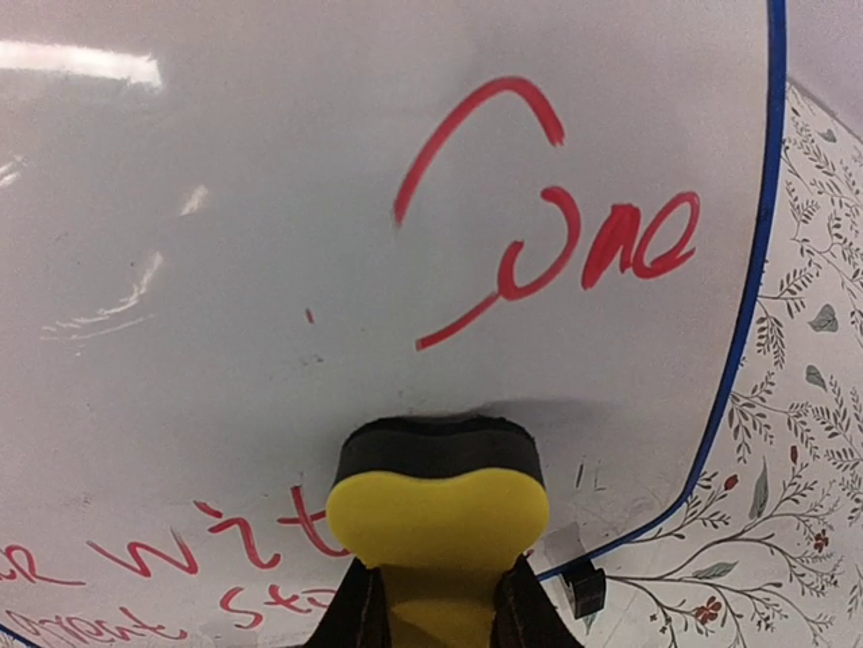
Operator check: the whiteboard at (x=298, y=222) left or right of TCP?
[1] left
[2] right
1
Given the wrist camera frame, should the end effector be moved up or down to point directly at the whiteboard at (x=298, y=222)?
[1] up
[2] down
1
